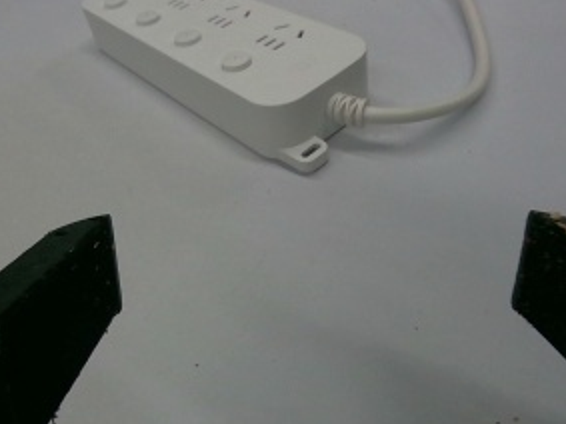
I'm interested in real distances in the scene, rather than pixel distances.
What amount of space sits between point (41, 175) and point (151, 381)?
133mm

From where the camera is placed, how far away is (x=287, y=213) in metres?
0.184

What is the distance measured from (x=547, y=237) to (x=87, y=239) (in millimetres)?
91

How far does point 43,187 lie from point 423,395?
0.192 meters

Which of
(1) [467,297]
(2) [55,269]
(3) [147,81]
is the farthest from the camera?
(3) [147,81]

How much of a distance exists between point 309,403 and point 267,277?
48mm

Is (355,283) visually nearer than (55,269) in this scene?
No

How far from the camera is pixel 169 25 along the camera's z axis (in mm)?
242

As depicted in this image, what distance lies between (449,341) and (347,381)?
0.116 feet

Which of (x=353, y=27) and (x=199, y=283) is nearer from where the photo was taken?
(x=199, y=283)

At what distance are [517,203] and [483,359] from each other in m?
0.069

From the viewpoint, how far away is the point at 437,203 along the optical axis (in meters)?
0.178

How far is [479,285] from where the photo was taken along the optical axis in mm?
152

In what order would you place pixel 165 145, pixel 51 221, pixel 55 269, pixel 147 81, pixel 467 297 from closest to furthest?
1. pixel 55 269
2. pixel 467 297
3. pixel 51 221
4. pixel 165 145
5. pixel 147 81

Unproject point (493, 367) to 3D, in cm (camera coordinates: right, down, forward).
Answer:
(6.4, 4.7, 13.4)

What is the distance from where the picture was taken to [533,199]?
17.4 centimetres

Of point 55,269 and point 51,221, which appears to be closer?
point 55,269

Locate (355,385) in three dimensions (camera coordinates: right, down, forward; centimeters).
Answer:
(2.2, 5.3, 13.5)

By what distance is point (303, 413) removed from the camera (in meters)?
0.131

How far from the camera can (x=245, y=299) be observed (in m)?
0.159

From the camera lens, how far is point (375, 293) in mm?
155

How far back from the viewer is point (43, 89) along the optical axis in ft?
0.896

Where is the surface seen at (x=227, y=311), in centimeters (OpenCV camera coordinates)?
(-2.0, 3.6, 15.6)
